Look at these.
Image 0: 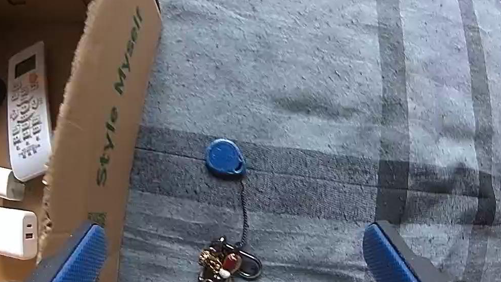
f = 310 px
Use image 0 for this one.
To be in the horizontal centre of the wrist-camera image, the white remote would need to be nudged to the right.
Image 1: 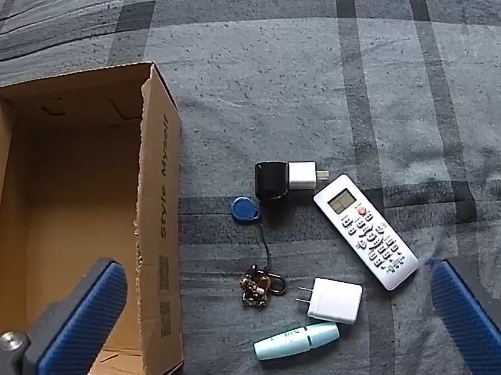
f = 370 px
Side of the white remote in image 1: right.
